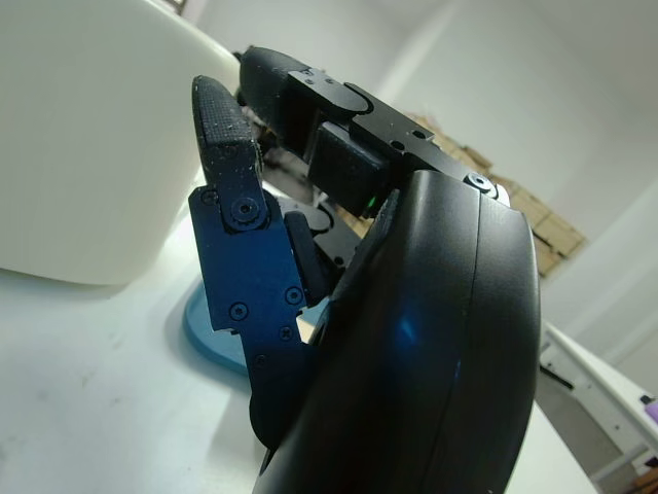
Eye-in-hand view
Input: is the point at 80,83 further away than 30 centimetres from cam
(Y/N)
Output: N.
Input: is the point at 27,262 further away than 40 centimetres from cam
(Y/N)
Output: N.
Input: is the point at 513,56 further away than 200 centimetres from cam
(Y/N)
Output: Y.
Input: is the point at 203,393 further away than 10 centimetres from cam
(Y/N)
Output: Y.
